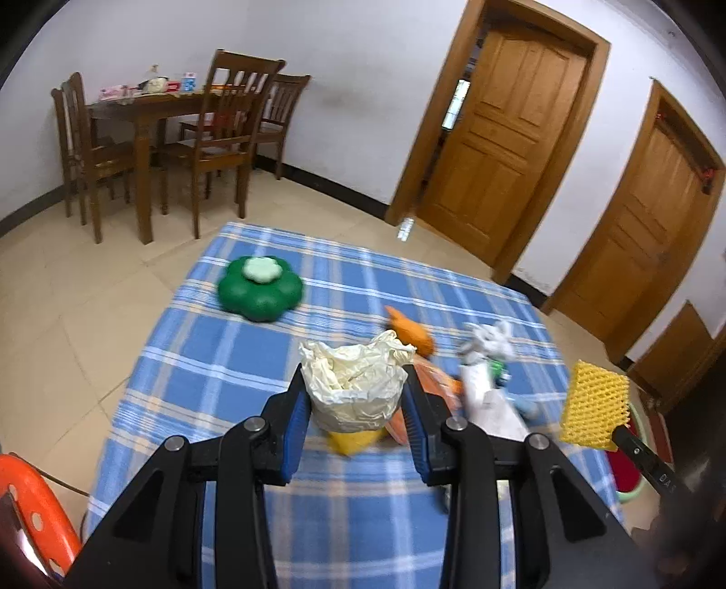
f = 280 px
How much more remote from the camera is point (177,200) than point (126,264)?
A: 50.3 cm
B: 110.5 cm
A
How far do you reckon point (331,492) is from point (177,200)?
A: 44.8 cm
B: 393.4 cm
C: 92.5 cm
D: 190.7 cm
D
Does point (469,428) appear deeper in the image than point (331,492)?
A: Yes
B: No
B
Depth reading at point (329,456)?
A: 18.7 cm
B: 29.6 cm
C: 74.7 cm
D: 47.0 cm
A
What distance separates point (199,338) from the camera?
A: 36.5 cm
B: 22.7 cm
B
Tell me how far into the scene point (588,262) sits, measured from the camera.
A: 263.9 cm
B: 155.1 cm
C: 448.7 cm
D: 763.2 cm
B
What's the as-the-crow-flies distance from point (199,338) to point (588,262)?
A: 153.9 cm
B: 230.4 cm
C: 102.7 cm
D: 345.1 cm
B
